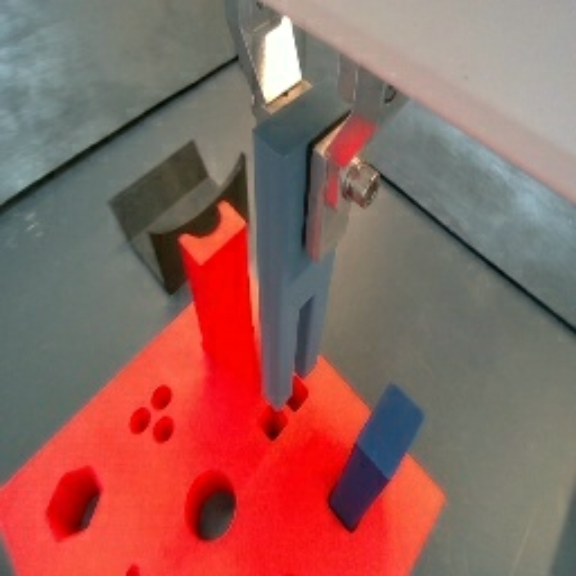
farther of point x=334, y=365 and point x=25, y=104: Point x=25, y=104
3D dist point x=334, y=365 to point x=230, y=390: 4.5in
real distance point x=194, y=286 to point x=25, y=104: 14.7in
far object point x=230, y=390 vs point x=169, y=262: Point x=169, y=262
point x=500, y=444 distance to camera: 12.5in
